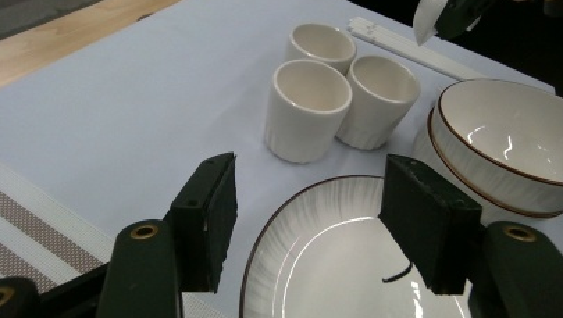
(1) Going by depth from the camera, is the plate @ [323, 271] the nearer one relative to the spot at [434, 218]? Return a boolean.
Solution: False
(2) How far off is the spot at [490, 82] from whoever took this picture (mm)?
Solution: It's roughly 248 millimeters from the lens.
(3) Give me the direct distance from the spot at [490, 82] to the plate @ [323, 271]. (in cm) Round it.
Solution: It comes to 21 centimeters.
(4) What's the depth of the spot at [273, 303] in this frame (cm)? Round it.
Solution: I'd estimate 18 centimeters.
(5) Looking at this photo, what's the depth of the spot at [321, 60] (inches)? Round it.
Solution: It's about 10 inches away.
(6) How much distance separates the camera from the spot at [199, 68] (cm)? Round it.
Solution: Somewhere near 32 centimeters.
